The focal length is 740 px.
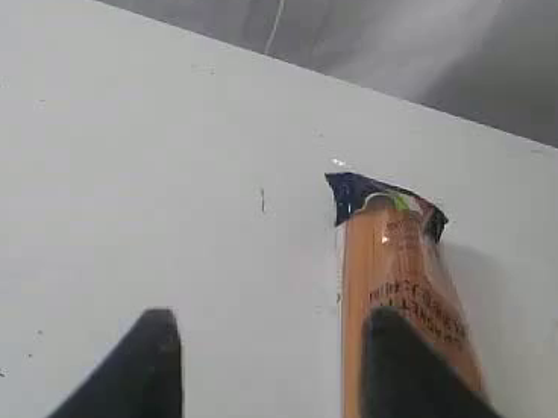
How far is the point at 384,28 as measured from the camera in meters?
0.802

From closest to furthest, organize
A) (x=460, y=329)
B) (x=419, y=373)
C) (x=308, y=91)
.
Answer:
(x=419, y=373)
(x=460, y=329)
(x=308, y=91)

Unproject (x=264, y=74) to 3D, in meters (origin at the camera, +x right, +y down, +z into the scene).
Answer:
(-0.013, -0.125, 0.688)

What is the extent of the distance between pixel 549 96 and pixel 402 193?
402mm

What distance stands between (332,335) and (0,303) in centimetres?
17.8

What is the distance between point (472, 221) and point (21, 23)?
400mm

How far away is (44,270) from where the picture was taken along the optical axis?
38.7 cm

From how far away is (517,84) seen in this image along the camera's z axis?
0.822 m

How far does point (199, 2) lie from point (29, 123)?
34.1cm

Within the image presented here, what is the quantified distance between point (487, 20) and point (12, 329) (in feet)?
2.015

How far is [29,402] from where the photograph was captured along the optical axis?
0.319m

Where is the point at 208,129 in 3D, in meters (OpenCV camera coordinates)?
(-0.054, -0.061, 0.567)

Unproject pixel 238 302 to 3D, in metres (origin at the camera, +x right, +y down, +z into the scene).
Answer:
(-0.023, 0.052, 0.421)

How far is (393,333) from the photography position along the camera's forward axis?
12.0cm

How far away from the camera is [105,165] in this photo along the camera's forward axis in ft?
1.585

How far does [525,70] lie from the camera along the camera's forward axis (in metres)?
0.813

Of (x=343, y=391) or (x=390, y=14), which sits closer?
(x=343, y=391)

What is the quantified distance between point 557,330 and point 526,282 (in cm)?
4.7

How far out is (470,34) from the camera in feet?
2.616

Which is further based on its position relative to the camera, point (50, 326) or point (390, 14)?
point (390, 14)

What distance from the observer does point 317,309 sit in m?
0.439

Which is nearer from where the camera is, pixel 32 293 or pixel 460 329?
pixel 32 293

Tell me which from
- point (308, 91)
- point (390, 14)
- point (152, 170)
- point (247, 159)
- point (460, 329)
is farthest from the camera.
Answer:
point (390, 14)
